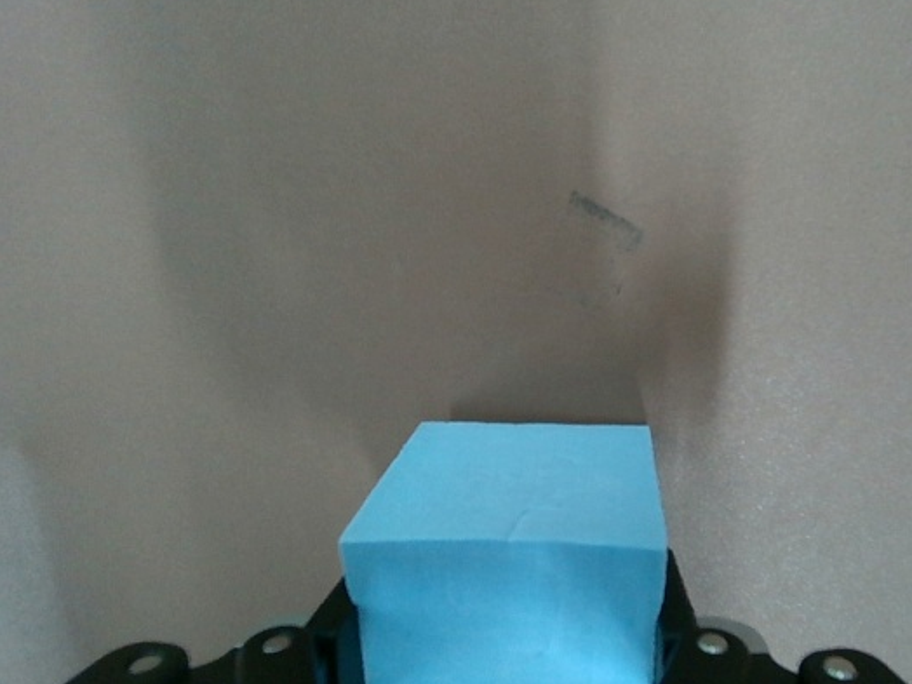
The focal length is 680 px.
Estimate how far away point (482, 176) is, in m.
0.163
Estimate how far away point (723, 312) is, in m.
0.165
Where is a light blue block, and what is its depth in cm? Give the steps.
Location: (505, 547)
Opposite edges: (350, 591), (662, 591)
Size in the image = 662 − 350 = 312 px
Actual size ≈ 5.6 cm
Depth = focal length × actual size ÷ size in the image = 680 × 5.6 ÷ 312 = 12.2 cm
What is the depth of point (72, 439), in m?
0.197
